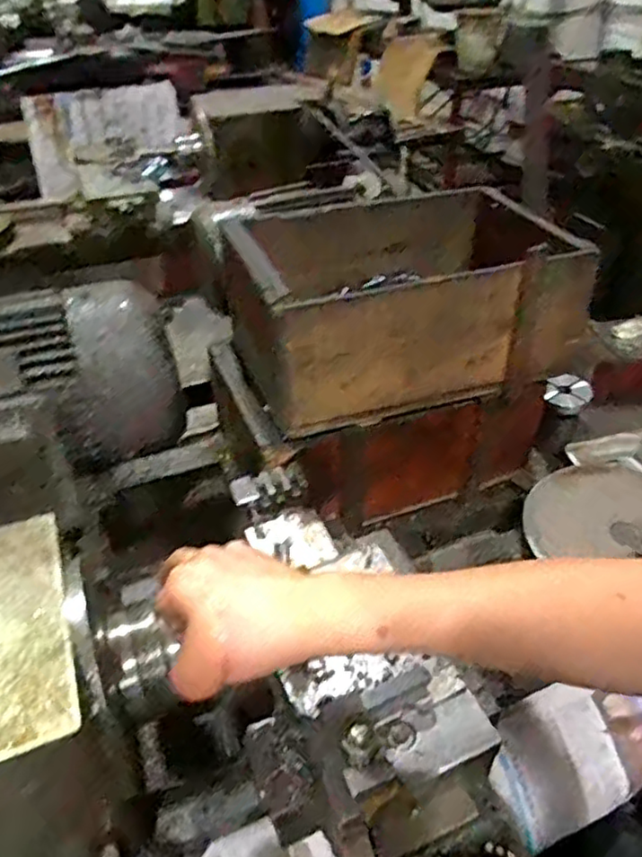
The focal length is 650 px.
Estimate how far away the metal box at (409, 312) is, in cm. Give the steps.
Endpoints: (233, 334), (595, 280)
Physical span: about 42.3 cm
Span in the image = sqrt((595 - 233)^2 + (334 - 280)^2) = 366 px
Depth = focal length * physical span / span in the image = 650 * 42.3 / 366 = 75.1 cm
